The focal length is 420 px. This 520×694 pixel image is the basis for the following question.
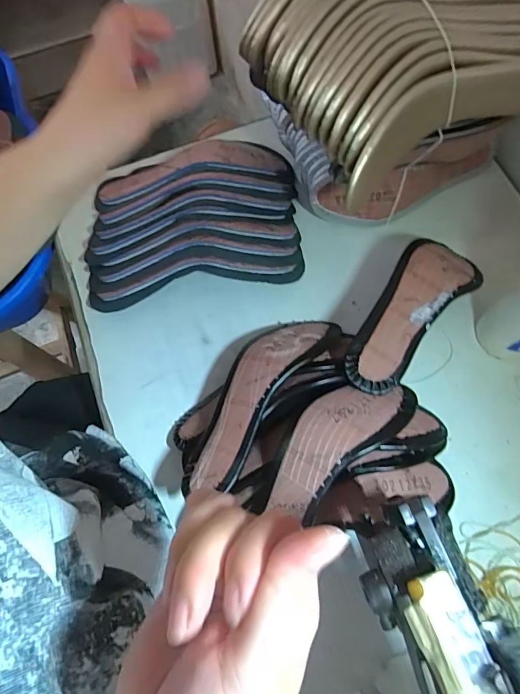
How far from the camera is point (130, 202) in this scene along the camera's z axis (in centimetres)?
48.1

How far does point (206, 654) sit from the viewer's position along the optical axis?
15.8 cm

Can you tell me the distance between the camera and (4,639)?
0.626 feet

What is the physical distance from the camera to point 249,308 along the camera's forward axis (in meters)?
0.46

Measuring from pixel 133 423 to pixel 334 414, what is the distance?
0.685 ft

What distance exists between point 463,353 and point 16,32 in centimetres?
194.1

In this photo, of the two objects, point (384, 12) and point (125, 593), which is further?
point (384, 12)

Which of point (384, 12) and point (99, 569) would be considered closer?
point (99, 569)

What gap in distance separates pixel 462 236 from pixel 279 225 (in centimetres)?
20.6

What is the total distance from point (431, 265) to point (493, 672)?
30.4 centimetres

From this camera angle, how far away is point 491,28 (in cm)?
32.6

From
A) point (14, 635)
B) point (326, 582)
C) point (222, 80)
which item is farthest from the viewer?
point (222, 80)

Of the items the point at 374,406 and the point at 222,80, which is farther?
the point at 222,80

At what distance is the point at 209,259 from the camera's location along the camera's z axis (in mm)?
433

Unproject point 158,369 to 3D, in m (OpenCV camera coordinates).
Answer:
(-0.107, 0.024, 0.445)

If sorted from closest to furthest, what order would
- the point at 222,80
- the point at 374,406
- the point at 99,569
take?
1. the point at 99,569
2. the point at 374,406
3. the point at 222,80

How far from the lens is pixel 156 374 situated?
1.457ft

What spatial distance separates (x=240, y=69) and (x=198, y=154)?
3.478 feet

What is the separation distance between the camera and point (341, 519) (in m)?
0.35

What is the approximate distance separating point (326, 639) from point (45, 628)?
0.26 metres

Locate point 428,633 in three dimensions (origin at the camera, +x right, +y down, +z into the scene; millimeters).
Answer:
(83, 141, 208)

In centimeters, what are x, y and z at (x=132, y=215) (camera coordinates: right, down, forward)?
(-14.2, -14.5, 47.0)

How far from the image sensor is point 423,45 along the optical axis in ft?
1.01
